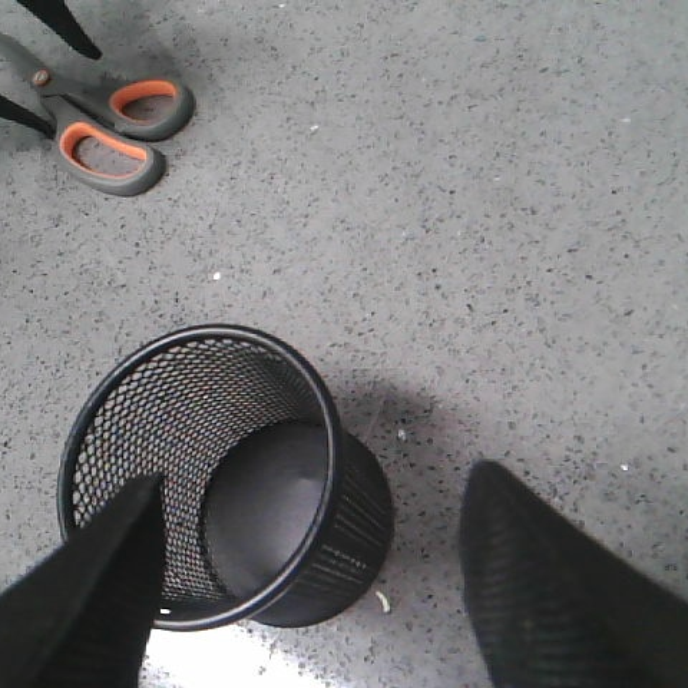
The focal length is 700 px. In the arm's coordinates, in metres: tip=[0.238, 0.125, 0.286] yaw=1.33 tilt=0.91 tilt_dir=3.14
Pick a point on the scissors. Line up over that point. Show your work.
Scissors: at (85, 111)
Spot straight below the gripper: (452, 627)
Offset right in the image ≈ -0.178 m
Offset up in the image ≈ 0.292 m
Image right, in the arm's axes = (cos(yaw), sin(yaw)) = (cos(1.33), sin(1.33)) = (0.238, 0.971)
Image up, in the arm's axes = (-sin(yaw), cos(yaw)) = (-0.971, 0.238)
Move = offset right · image right + offset up · image up = -0.178 · (0.238, 0.971) + 0.292 · (-0.971, 0.238) = (-0.326, -0.103) m
New position = tip + move = (0.238, 0.125) + (-0.326, -0.103) = (-0.088, 0.022) m
Distance to move = √((-0.326)² + (-0.103)²) = 0.342 m
Lined up before moving (within 0.02 m)? 0.342 ≥ 0.02, so no
